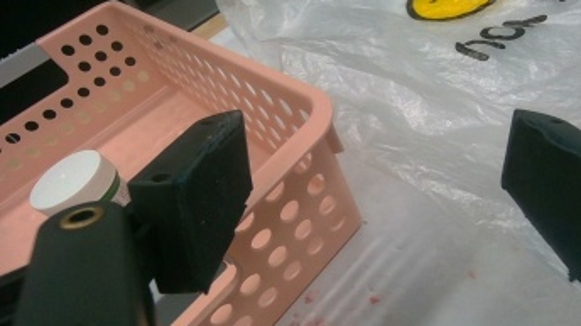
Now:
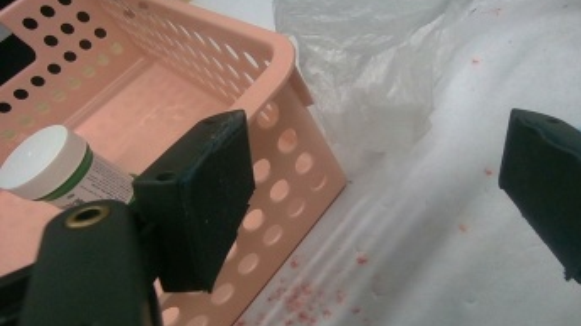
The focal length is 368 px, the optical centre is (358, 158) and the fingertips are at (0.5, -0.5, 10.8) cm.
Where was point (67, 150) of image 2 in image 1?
[99, 174]
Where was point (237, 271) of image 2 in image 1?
[257, 303]
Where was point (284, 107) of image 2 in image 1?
[316, 154]
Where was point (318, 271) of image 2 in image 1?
[331, 308]
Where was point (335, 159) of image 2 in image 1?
[353, 201]
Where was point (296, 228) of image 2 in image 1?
[313, 265]
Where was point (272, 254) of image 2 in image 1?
[289, 289]
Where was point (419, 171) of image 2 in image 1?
[433, 217]
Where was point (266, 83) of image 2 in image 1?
[306, 136]
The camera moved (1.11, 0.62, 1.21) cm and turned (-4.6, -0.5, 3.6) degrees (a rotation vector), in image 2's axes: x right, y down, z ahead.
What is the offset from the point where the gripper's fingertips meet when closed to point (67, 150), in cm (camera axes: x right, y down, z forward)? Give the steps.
In image 1: (99, 174)
Lens distortion: small
Without the rotation = (99, 174) rotated by (4.6, 0.5, -3.6) degrees = (105, 160)
Disparity in x = 105 - 67 = 38 px
Pixels from centre = 105 - 358 = -253 px
Depth = (focal length × move right - pixels from centre × move ahead) / disparity = (368 × 1.11 - (-253) × 1.21) / 38 = (408.48 - (-306.13)) / 38 = 714.61 / 38 = 18.8 cm
Right of the camera ≈ -15.1 cm
Down from the camera ≈ -0.4 cm
From the fingertips = (right, down, depth) - fingertips = (-15.1, -0.4, 18.8) - (0.5, -0.5, 10.8) = (-15.6, 0.1, 8.0) cm
If I closed now, would that point be between the fingertips? no
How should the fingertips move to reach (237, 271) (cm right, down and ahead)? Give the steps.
In image 1: (257, 303)
Lens distortion: small
Without the rotation = (257, 303) rotated by (4.6, 0.5, -3.6) degrees = (271, 275)
Disparity in x = 271 - 237 = 34 px
Pixels from centre = 271 - 358 = -87 px
Depth = (focal length × move right - pixels from centre × move ahead) / disparity = (368 × 1.11 - (-87) × 1.21) / 34 = (408.48 - (-105.27)) / 34 = 513.75 / 34 = 15.1 cm
Right of the camera = (x - centre x) × depth / focal length = (237 - 358) × 15.1 / 368 = -5.0 cm
Down from the camera = (y - centre y) × depth / focal length = (271 - 158) × 15.1 / 368 = 4.6 cm
From the fingertips = (right, down, depth) - fingertips = (-5.0, 4.6, 15.1) - (0.5, -0.5, 10.8) = (-5.5, 5.1, 4.3) cm
If I closed now, would that point be between the fingertips? no
